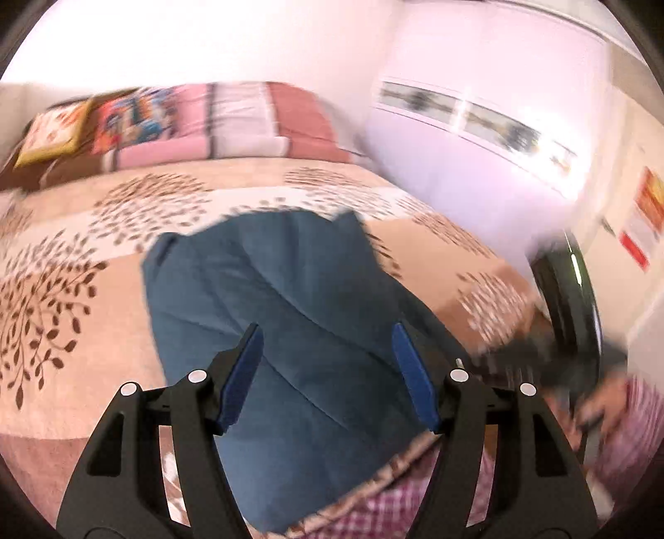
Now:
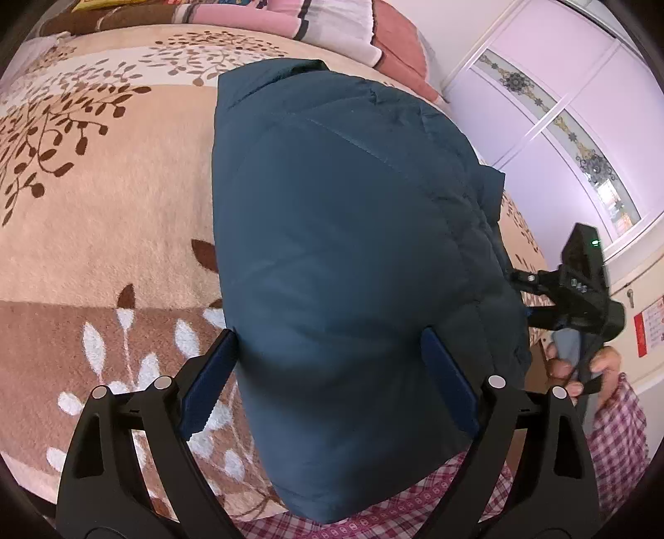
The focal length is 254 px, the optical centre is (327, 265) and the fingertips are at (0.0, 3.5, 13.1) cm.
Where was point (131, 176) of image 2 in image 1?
[120, 346]
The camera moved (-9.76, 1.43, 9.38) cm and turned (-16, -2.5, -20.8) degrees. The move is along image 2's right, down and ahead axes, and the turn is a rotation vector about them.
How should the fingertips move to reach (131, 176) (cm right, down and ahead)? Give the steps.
Match in image 1: (120, 346)
Lens distortion: too large to triangulate
Estimated depth ≈ 16.3 cm
Right of the camera ≈ -17.3 cm
Down from the camera ≈ -7.8 cm
From the fingertips = (right, down, depth) − fingertips = (-17.3, -7.8, 16.3) − (0.0, 3.5, 13.1) = (-17.3, -11.3, 3.2) cm
Would the fingertips close on that exact spot? no
